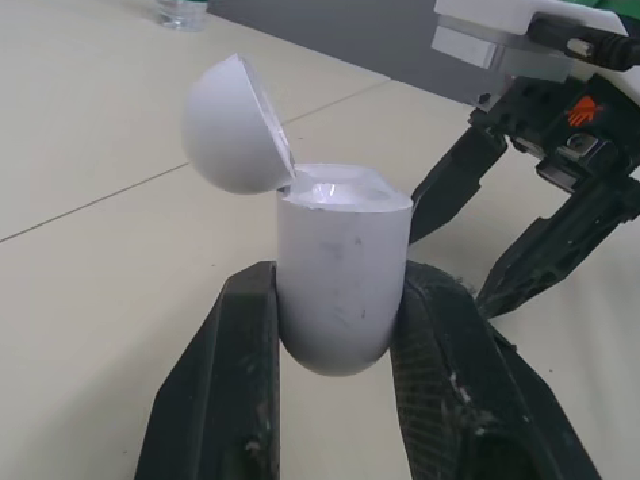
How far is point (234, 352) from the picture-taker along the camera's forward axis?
0.068 m

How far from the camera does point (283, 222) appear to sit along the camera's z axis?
0.080 m

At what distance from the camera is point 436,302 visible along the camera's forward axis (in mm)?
77

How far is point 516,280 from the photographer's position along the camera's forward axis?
207mm

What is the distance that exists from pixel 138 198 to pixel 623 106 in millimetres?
221

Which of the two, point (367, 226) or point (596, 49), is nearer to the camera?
point (367, 226)

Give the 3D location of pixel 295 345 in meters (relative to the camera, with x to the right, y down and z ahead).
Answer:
(-0.004, 0.016, 0.084)

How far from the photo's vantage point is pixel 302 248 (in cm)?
7.7

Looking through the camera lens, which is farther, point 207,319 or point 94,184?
point 94,184

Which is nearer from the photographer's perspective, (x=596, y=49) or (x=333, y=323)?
(x=333, y=323)

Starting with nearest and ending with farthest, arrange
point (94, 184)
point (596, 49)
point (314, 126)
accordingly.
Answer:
point (596, 49)
point (94, 184)
point (314, 126)

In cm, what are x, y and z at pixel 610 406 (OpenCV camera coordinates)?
(12.0, 6.9, 22.8)

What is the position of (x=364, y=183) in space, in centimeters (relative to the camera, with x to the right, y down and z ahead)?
(0.7, -0.8, 8.0)

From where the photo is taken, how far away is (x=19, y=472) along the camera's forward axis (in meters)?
0.140

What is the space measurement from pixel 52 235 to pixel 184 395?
197 millimetres

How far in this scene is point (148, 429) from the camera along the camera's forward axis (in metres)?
0.061

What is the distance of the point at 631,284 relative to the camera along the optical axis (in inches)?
13.13

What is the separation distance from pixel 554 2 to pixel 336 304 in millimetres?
139

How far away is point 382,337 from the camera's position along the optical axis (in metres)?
0.081

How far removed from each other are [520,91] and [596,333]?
13.5 cm

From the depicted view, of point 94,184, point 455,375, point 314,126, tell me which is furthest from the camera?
point 314,126

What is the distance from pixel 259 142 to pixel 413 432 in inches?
1.78

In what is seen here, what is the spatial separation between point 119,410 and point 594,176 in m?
0.185
